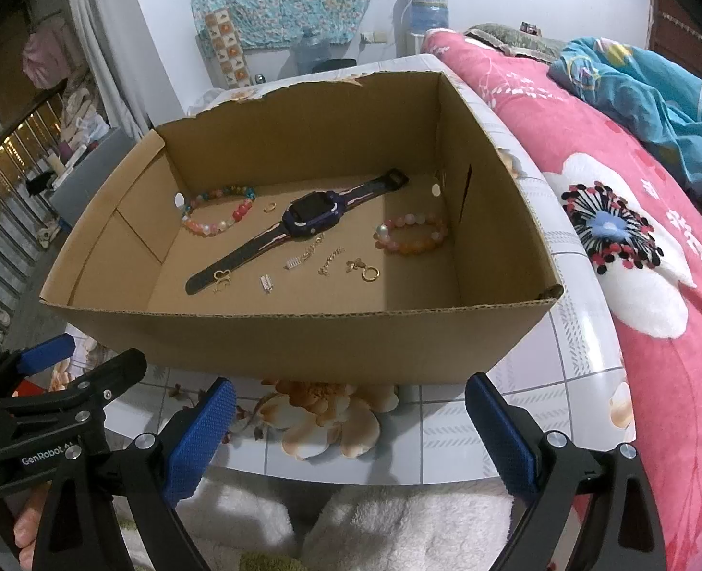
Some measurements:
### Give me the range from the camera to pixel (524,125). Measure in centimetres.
30.0 cm

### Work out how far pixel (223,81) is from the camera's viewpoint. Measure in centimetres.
158.4 cm

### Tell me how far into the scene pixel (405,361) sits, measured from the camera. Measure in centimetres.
12.8 cm

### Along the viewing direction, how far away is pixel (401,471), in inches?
5.8 in

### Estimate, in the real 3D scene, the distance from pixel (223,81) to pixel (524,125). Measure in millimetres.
2106 mm

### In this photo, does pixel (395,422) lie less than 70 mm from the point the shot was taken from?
No

